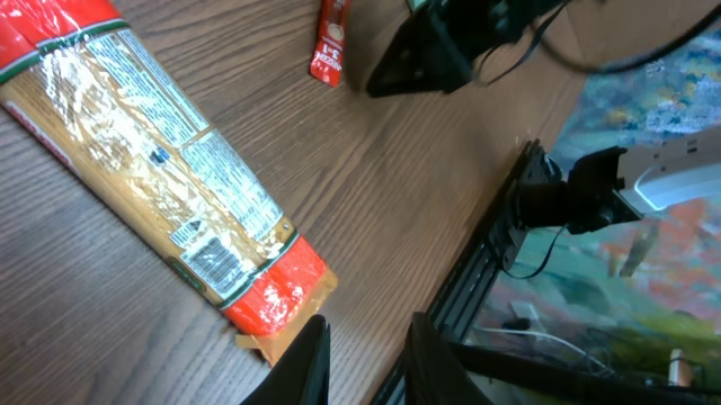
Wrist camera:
closest to cam between the point at [325, 281] and the point at [685, 68]?
A. the point at [685, 68] B. the point at [325, 281]
-> B
What's nearer the camera in this picture, the point at [76, 79] or the point at [635, 291]?
A. the point at [76, 79] B. the point at [635, 291]
-> A
distance camera the point at [140, 235]
A. 49.9 cm B. 24.5 cm C. 12.0 cm D. 5.9 cm
-> B
Between the point at [222, 386] and the point at [685, 68], what's the distance?
A. 52.1 cm B. 385.1 cm C. 101.4 cm D. 197.6 cm
-> C
